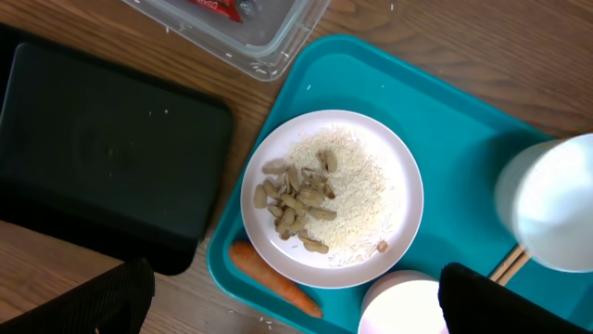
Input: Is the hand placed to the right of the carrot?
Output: yes
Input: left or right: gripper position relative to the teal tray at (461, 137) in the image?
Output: left
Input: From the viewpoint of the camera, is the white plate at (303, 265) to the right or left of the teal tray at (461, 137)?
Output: left
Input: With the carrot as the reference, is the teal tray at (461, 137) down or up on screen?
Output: up
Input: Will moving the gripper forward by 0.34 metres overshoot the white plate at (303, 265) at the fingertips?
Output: yes
